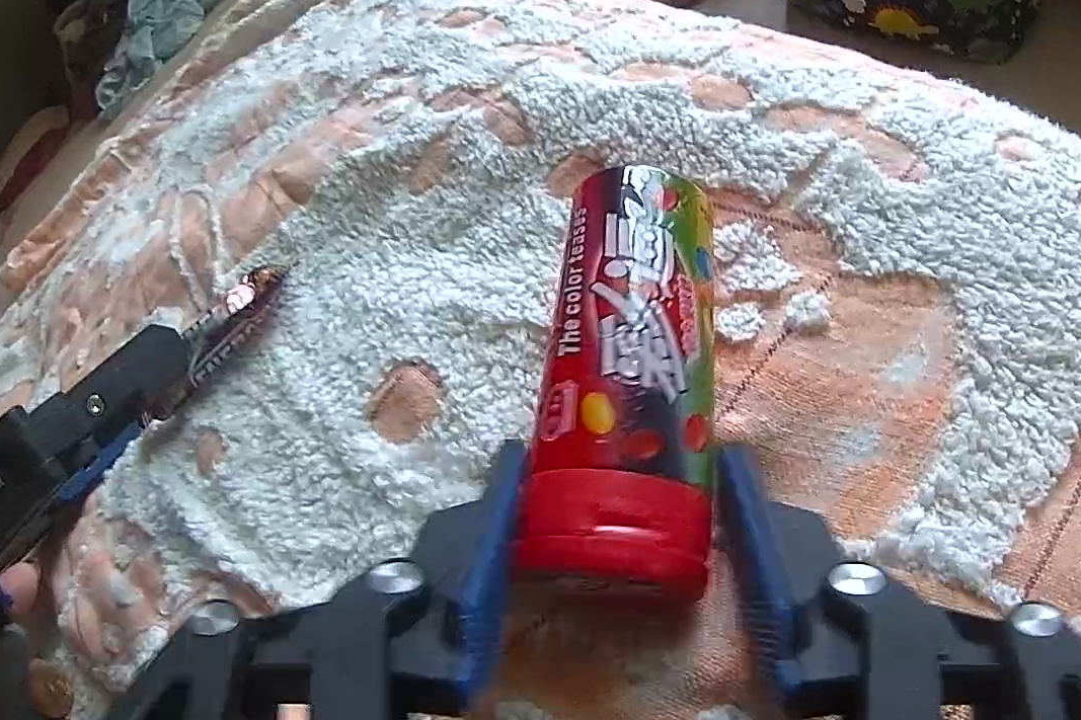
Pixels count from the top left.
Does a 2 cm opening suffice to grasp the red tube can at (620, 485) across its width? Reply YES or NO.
NO
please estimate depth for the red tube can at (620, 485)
It's about 9.8 cm away.
